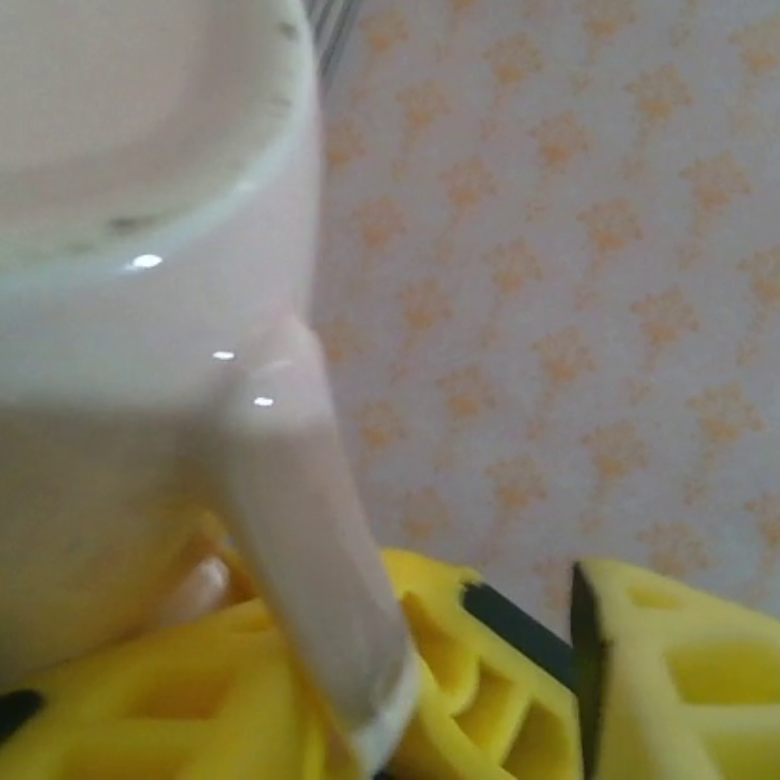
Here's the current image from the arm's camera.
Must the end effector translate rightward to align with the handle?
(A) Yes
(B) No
B
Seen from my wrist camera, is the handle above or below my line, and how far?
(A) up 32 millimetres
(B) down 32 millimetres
A
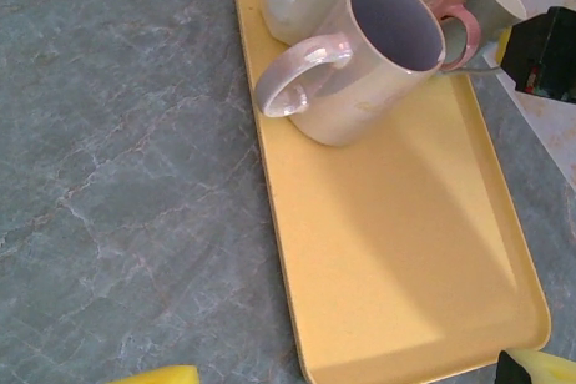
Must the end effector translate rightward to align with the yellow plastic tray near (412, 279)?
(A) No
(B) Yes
B
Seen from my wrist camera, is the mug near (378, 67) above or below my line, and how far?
Up 4 millimetres.
